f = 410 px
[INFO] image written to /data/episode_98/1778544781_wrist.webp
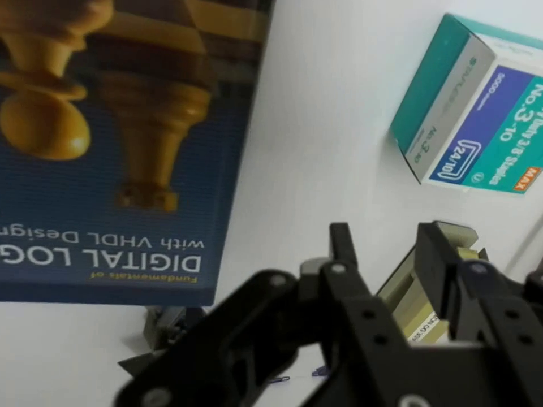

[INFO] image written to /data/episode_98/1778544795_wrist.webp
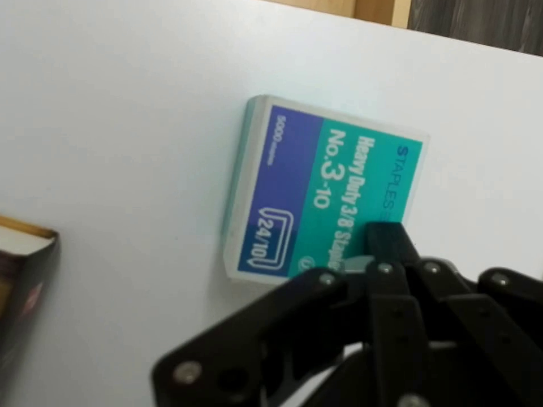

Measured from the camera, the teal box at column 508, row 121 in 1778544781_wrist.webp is 19 centimeters away.
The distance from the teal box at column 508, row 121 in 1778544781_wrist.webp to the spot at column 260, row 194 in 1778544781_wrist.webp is 16 centimeters.
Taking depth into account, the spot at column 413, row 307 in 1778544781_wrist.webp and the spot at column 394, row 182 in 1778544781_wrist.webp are 11 centimeters apart.
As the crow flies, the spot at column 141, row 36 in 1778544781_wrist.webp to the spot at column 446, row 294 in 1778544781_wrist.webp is 15 centimeters.
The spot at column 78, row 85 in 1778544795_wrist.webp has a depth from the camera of 19 centimeters.
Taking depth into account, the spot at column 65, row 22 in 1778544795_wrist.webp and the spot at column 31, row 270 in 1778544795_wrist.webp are 10 centimeters apart.
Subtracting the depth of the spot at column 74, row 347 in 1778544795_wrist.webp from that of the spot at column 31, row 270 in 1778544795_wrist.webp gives -4 centimeters.
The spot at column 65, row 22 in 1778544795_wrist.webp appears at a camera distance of 19 centimeters.
